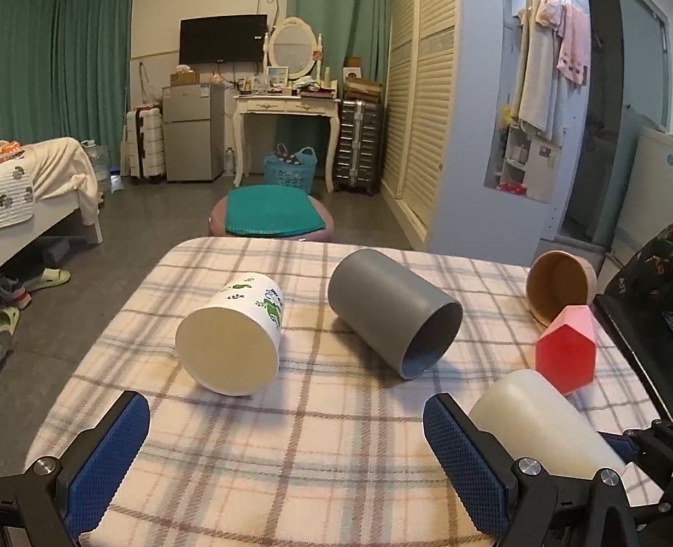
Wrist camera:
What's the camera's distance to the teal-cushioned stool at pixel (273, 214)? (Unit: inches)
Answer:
26 in
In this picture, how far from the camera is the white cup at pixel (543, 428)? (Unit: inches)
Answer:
6 in
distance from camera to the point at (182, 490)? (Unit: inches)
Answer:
6 in
